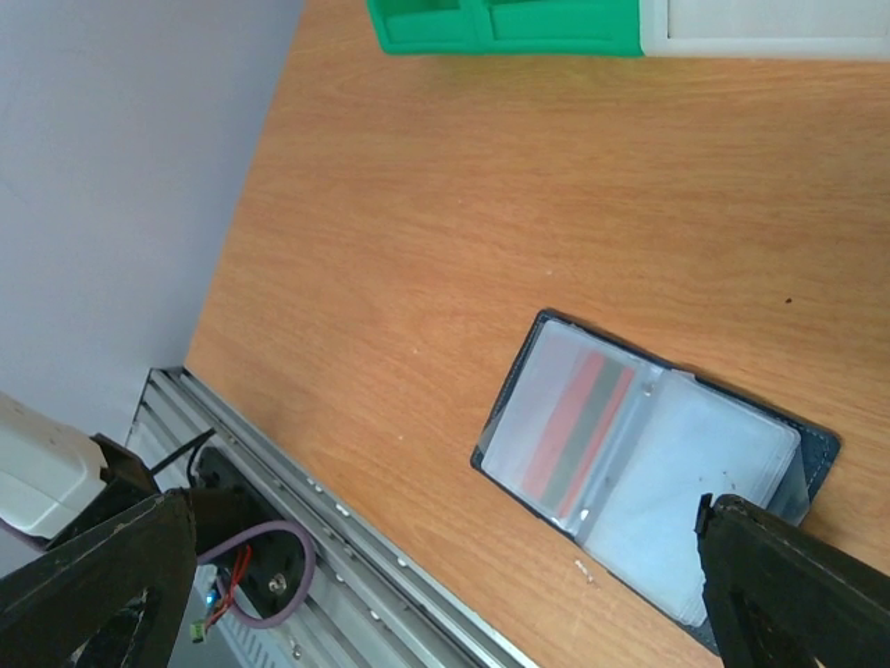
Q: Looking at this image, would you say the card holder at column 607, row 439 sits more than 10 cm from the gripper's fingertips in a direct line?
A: Yep.
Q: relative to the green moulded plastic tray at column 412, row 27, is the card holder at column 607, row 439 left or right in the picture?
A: Right.
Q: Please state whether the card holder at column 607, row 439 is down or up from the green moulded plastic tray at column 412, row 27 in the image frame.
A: Down.
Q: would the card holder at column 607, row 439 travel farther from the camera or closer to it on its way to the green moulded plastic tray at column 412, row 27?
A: Farther.
